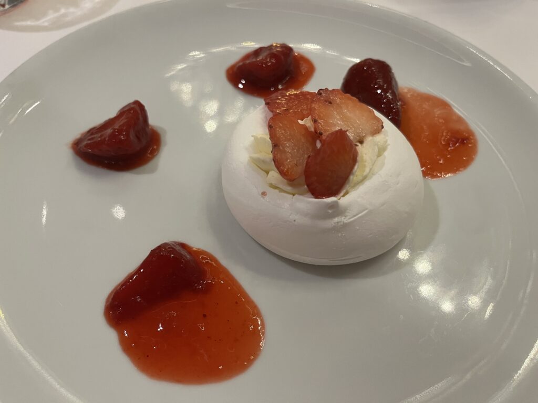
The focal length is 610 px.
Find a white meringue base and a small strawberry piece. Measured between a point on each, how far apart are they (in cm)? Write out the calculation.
White meringue base: pixel (330, 215), depth ≈ 22.2 cm
Small strawberry piece: pixel (155, 282), depth ≈ 22.7 cm
Difference across the image ≈ 6.9 cm
Depth difference = 22.7 - 22.2 = 0.5 cm
Distance = sqrt(difference across the image^2 + depth difference^2) = sqrt(6.9^2 + 0.5^2) = 6.9 cm
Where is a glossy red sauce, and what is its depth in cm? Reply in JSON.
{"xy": [187, 321], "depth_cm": 22.5}
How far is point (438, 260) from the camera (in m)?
0.25
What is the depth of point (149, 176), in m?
0.27
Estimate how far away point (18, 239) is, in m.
0.24
